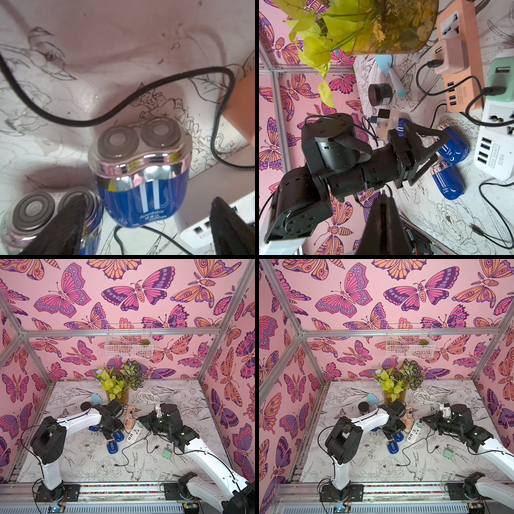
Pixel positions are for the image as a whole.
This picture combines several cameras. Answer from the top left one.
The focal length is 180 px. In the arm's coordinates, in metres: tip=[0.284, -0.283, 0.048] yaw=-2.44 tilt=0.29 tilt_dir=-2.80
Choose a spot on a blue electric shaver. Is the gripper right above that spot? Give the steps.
Blue electric shaver: pixel (140, 184)
Where the gripper would land: (147, 198)
Offset right in the picture ≈ -0.004 m
Offset up in the picture ≈ 0.012 m
Picture right, in the arm's axes = (cos(yaw), sin(yaw)) = (cos(-2.44), sin(-2.44)) = (-0.764, -0.645)
Picture up, in the arm's axes = (-sin(yaw), cos(yaw)) = (0.645, -0.764)
Move = offset right · picture right + offset up · picture up = -0.004 · (-0.764, -0.645) + 0.012 · (0.645, -0.764) = (0.011, -0.007) m
Target = tip + move = (0.284, -0.283) + (0.011, -0.007) = (0.295, -0.290) m
Distance to move = √(0.011² + (-0.007)²) = 0.013 m
Lined up (within 0.02 m)? 0.013 < 0.02, so yes
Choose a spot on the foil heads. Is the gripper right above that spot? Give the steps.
Foil heads: pixel (118, 144)
Where the gripper would land: (147, 198)
Offset right in the picture ≈ -0.012 m
Offset up in the picture ≈ 0.031 m
Picture right, in the arm's axes = (cos(yaw), sin(yaw)) = (cos(-2.44), sin(-2.44)) = (-0.764, -0.645)
Picture up, in the arm's axes = (-sin(yaw), cos(yaw)) = (0.645, -0.764)
Move = offset right · picture right + offset up · picture up = -0.012 · (-0.764, -0.645) + 0.031 · (0.645, -0.764) = (0.029, -0.016) m
Target = tip + move = (0.284, -0.283) + (0.029, -0.016) = (0.313, -0.299) m
Distance to move = √(0.029² + (-0.016)²) = 0.033 m
Lined up (within 0.02 m)? 0.033 ≥ 0.02, so no
